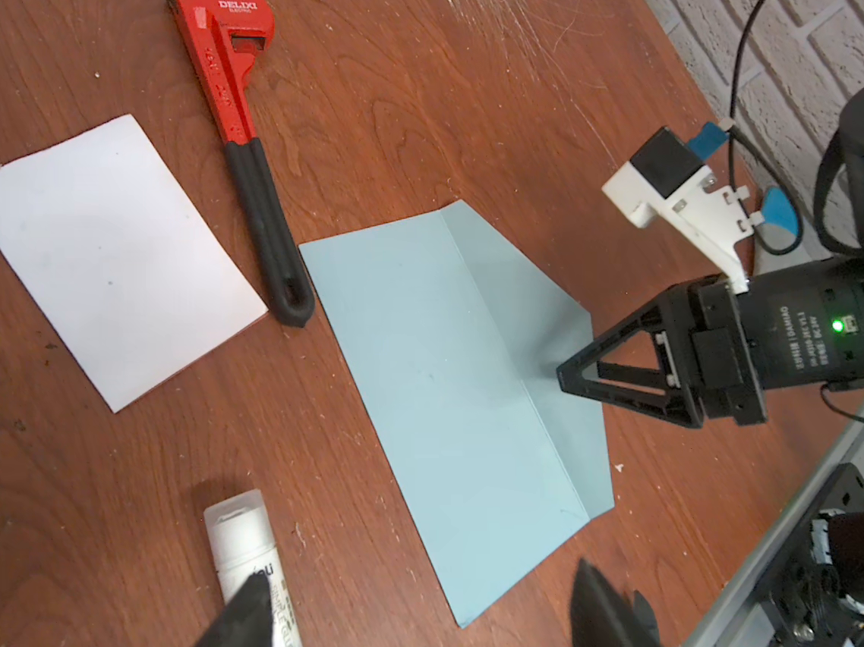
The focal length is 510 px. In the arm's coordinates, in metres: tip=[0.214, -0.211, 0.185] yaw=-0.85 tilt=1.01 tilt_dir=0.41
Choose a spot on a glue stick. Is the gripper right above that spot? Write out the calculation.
Glue stick: pixel (238, 526)
Going straight down, the gripper lands at: (252, 589)
Gap right in the image: about -0.014 m
Gap up in the image: about 0.023 m
Image right, in the arm's axes = (cos(yaw), sin(yaw)) = (cos(-0.85), sin(-0.85)) = (0.660, -0.751)
Image up, in the arm's axes = (-sin(yaw), cos(yaw)) = (0.751, 0.660)
Move = gap right * image right + gap up * image up = -0.014 * (0.660, -0.751) + 0.023 * (0.751, 0.660) = (0.008, 0.026) m
Target = tip + move = (0.214, -0.211) + (0.008, 0.026) = (0.222, -0.185) m
Distance to move = sqrt(0.008^2 + 0.026^2) = 0.027 m
Lined up (within 0.02 m)? 0.027 >= 0.02, so no
